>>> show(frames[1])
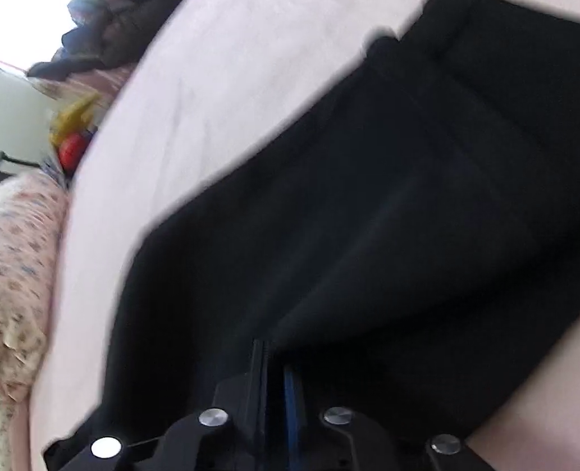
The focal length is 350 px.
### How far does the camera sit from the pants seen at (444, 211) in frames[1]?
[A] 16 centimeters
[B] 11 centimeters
B

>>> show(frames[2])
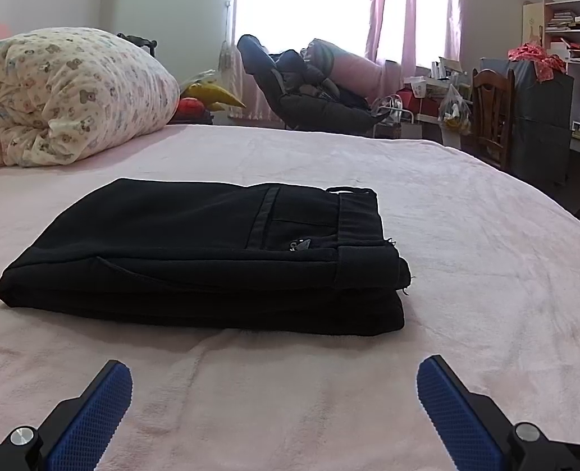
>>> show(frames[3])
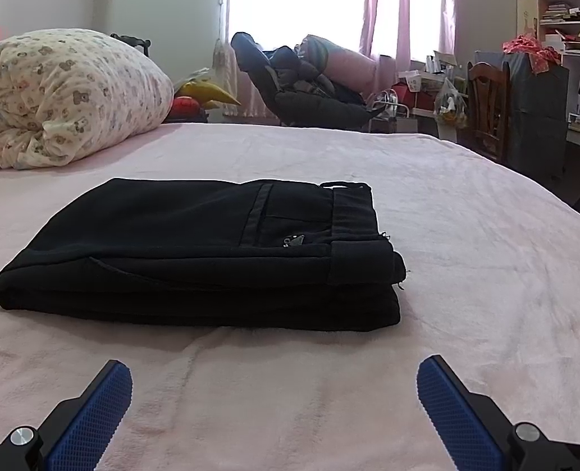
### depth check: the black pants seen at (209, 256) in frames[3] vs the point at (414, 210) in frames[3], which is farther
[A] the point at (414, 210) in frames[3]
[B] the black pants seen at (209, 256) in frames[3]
A

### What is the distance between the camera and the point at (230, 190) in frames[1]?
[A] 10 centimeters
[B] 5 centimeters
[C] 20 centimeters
C

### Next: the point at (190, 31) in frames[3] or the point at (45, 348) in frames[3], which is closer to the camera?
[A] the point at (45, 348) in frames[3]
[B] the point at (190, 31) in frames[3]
A

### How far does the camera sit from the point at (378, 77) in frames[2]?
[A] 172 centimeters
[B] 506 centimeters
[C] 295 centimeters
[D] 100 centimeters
A

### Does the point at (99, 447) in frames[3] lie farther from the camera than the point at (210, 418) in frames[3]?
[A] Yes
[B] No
B

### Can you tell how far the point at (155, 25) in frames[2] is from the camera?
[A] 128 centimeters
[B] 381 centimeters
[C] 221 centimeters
C

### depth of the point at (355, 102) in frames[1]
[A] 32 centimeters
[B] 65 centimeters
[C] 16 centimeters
C

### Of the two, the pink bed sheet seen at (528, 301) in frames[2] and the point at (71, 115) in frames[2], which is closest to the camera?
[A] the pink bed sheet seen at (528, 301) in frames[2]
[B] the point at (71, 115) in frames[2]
A

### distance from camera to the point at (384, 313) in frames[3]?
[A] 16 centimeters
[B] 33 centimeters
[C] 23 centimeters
C

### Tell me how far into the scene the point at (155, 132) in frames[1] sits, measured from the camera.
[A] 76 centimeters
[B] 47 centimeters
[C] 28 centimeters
B

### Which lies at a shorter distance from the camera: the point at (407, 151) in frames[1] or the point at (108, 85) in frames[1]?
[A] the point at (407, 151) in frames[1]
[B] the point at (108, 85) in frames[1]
A

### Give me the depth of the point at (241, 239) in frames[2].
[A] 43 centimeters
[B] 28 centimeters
B

